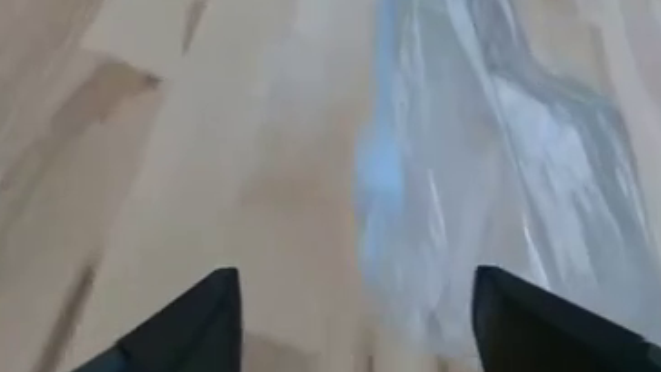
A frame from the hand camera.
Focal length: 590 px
Prompt: Compared with the spot at 565,329, is the spot at 193,213 farther from the camera? Reply YES or NO.
Response: YES

Prompt: how far is the spot at 193,213 from the spot at 565,329 in real life
A rough figure will do.
Response: Approximately 176 mm.

Prompt: Tell me the distance from the camera to the spot at 246,137. A rough figure will do.
Response: About 267 mm.

Prompt: Which is closest to the camera between the spot at 126,193 and the spot at 563,33?
Response: Should be the spot at 126,193.

Prompt: What depth would a depth sensor at the camera report for the spot at 2,122? A rough figure will do.
Response: I'd estimate 220 mm.

